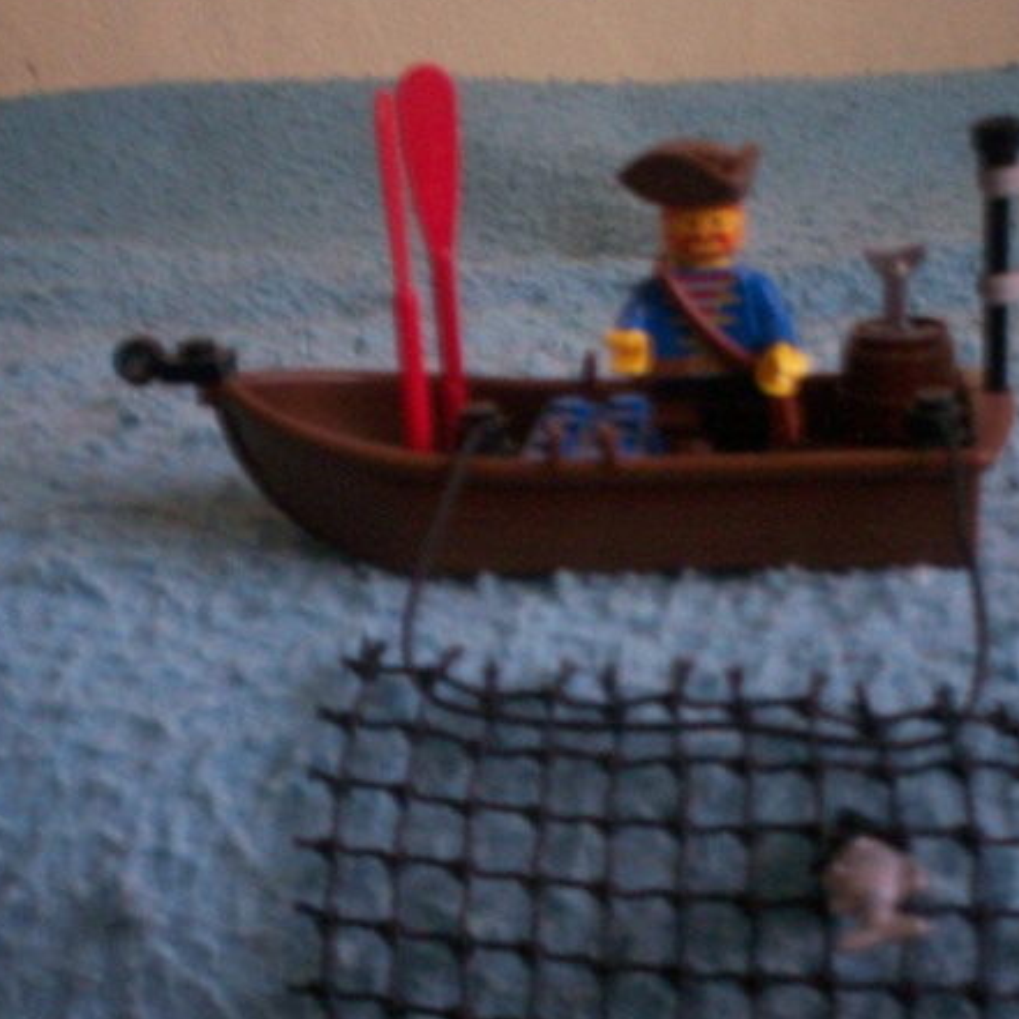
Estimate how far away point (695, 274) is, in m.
0.247
